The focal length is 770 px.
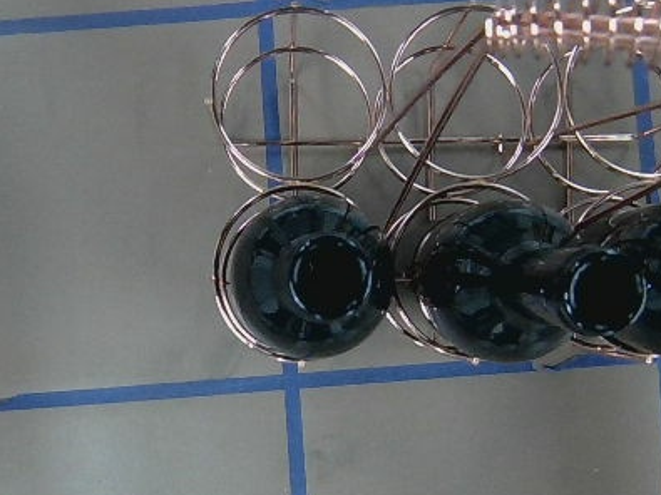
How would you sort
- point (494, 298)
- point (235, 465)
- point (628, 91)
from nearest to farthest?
point (494, 298) < point (235, 465) < point (628, 91)

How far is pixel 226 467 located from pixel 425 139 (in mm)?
243

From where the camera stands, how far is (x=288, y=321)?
1.062 ft

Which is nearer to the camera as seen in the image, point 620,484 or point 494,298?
point 494,298

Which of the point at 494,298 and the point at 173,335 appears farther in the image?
the point at 173,335

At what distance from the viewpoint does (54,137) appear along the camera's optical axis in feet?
1.608

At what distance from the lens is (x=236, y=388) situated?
483 mm

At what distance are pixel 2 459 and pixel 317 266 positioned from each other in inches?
13.14

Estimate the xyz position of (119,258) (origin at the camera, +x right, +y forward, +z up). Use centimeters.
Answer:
(-13.4, 48.6, -0.7)

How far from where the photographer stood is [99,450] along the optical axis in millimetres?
475

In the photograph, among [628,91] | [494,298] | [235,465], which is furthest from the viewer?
[628,91]

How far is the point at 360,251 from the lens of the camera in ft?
0.785

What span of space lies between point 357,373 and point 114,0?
28.4 cm

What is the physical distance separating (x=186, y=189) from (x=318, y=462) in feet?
0.632

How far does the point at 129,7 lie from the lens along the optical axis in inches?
19.70

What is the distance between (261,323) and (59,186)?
22.4cm

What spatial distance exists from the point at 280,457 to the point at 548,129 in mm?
270

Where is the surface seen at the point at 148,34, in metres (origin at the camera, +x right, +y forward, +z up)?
(-0.117, 0.499, 0.136)

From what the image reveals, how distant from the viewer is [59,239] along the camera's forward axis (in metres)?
0.485

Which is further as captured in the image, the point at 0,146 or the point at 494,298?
the point at 0,146

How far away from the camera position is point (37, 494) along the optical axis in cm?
47.0

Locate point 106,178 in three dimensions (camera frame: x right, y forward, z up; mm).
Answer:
(-143, 490, 44)

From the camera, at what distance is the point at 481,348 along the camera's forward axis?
33.4cm
